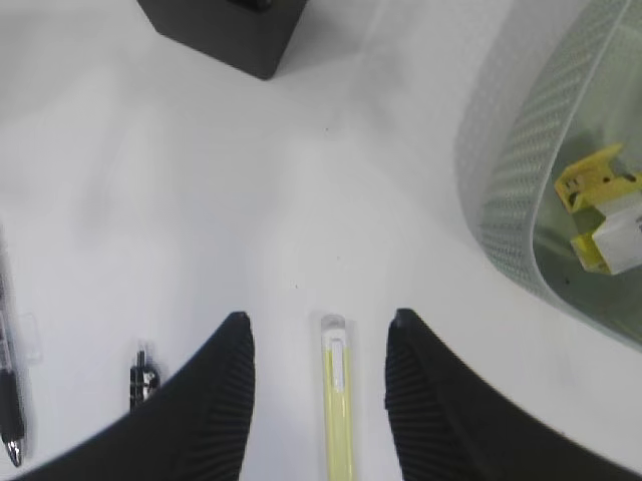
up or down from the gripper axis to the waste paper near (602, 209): down
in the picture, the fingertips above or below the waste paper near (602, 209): below
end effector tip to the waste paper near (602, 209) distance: 241 millimeters
